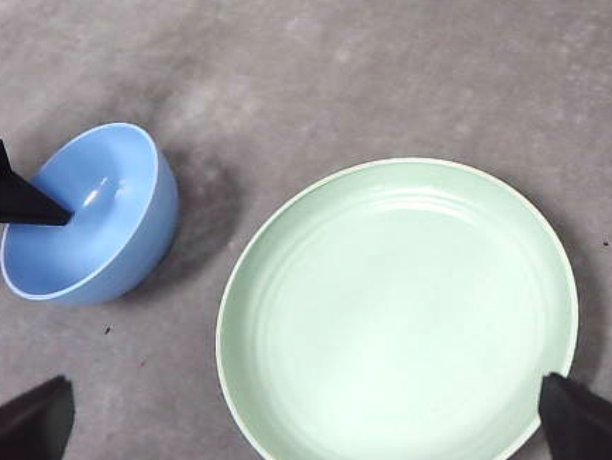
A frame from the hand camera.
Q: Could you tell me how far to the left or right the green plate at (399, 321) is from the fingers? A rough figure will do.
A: 54 millimetres to the right.
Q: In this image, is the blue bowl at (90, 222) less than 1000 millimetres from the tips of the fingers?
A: Yes.
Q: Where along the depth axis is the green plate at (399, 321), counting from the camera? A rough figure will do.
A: 367 millimetres.
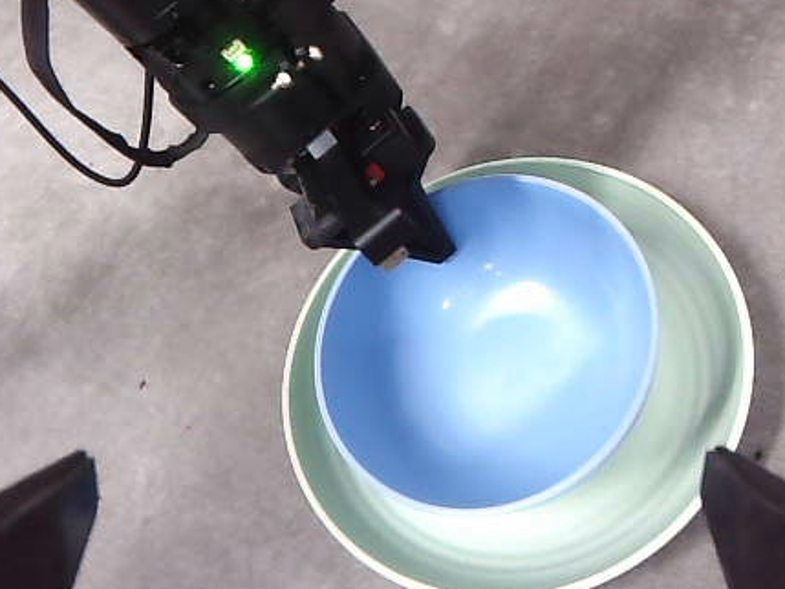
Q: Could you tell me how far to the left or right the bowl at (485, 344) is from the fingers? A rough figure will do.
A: 39 millimetres to the right.
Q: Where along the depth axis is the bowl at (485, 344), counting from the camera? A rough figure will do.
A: 377 millimetres.
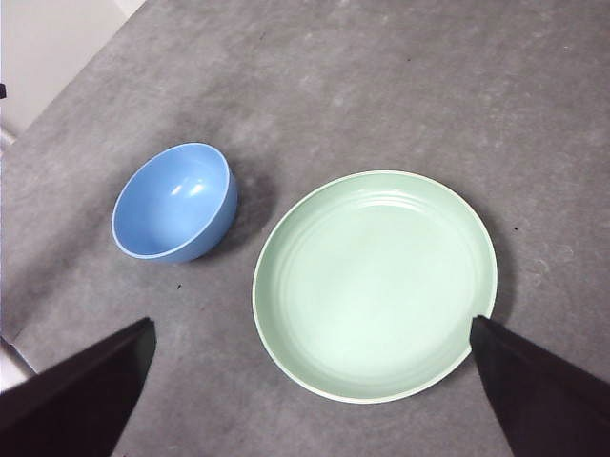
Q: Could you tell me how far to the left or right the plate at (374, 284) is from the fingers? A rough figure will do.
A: 52 millimetres to the right.
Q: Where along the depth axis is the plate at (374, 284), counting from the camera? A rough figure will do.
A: 367 millimetres.
